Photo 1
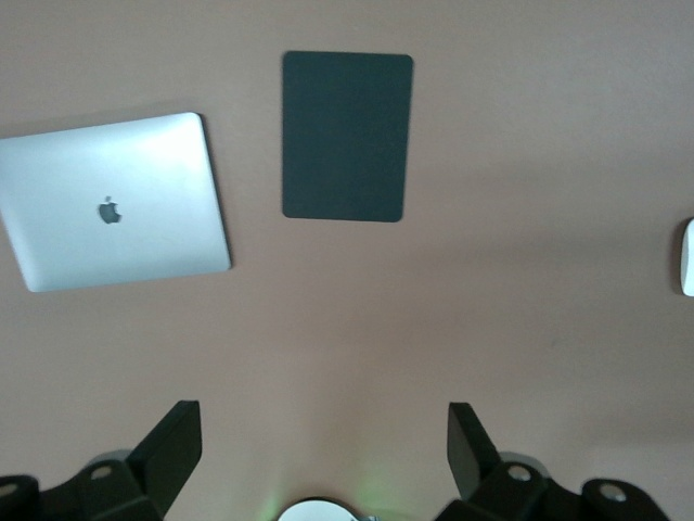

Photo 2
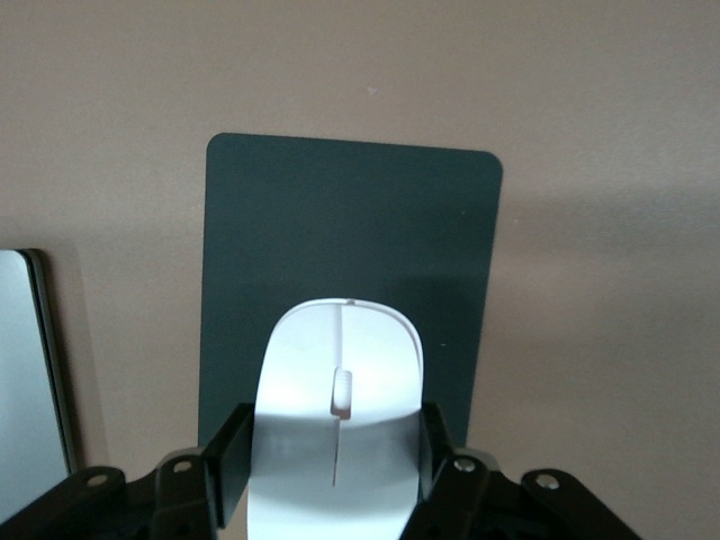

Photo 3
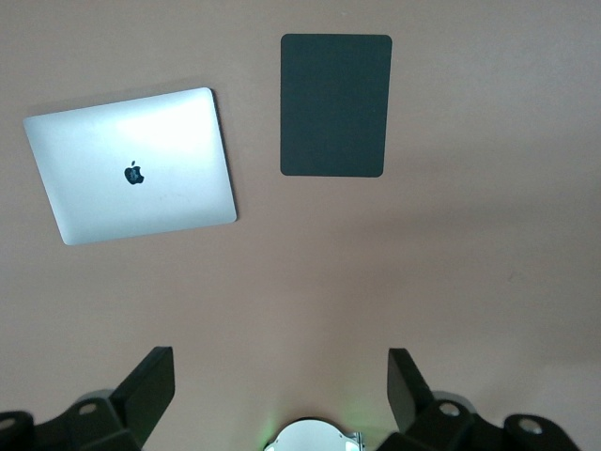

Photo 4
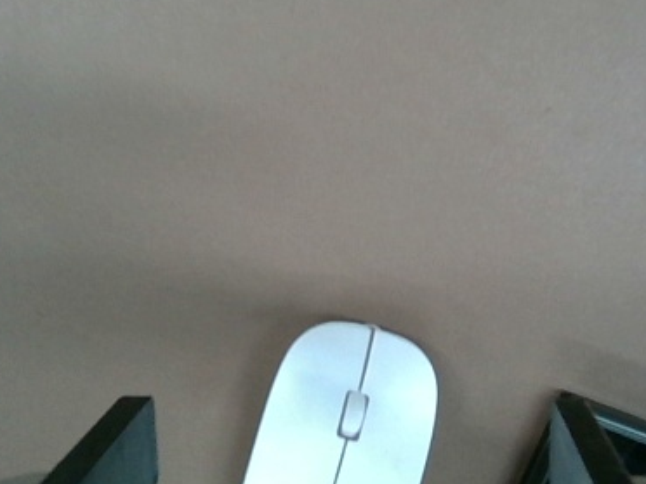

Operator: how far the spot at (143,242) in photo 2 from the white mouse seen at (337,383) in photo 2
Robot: 6.8 inches
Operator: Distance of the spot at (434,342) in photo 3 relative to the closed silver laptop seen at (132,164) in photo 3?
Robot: 23.8 inches
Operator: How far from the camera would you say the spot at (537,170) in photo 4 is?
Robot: 8.9 inches
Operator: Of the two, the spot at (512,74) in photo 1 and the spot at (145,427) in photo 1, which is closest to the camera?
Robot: The spot at (512,74) in photo 1
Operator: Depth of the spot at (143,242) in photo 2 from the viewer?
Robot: 10.1 inches
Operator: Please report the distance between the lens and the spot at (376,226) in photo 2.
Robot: 9.4 inches
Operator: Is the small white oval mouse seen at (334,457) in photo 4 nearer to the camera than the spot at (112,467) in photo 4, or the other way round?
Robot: The spot at (112,467) in photo 4
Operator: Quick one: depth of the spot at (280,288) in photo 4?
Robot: 9.3 inches
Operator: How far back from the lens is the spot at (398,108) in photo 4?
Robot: 8.8 inches
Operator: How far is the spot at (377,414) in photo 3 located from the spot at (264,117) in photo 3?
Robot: 23.3 inches
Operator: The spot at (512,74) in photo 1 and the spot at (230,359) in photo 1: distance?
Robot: 21.7 inches
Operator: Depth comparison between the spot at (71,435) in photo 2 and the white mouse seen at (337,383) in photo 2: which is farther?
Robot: The spot at (71,435) in photo 2
